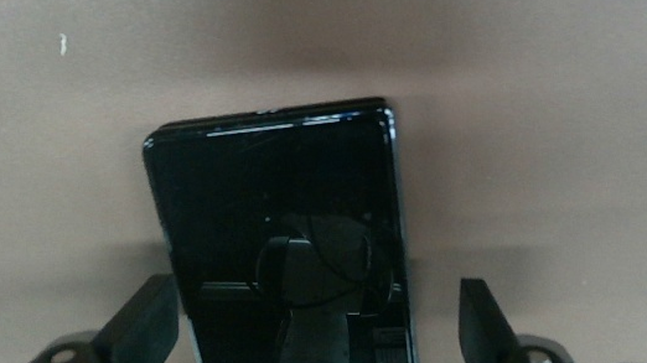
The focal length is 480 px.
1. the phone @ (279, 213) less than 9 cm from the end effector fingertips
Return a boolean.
True
